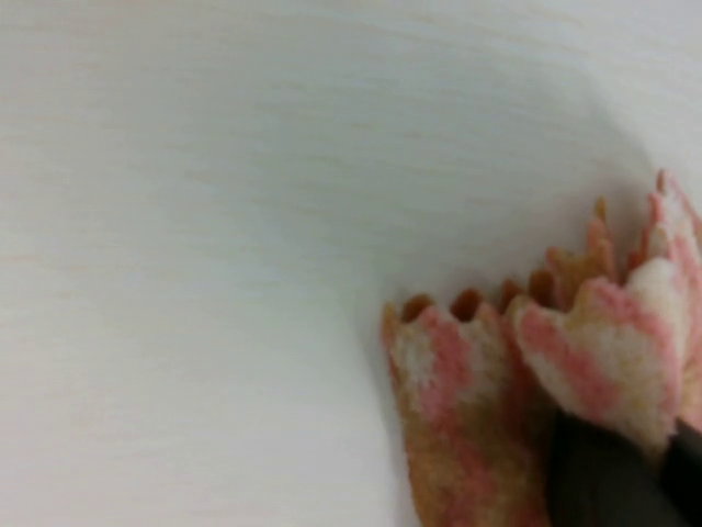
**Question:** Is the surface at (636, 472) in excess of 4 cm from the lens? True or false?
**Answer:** true

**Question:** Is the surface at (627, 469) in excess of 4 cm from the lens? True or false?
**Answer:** true

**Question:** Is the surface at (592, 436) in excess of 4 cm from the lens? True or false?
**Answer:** true

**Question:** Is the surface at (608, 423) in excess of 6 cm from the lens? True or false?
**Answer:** true

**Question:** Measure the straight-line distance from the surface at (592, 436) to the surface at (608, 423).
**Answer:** My estimate is 0.5 cm.

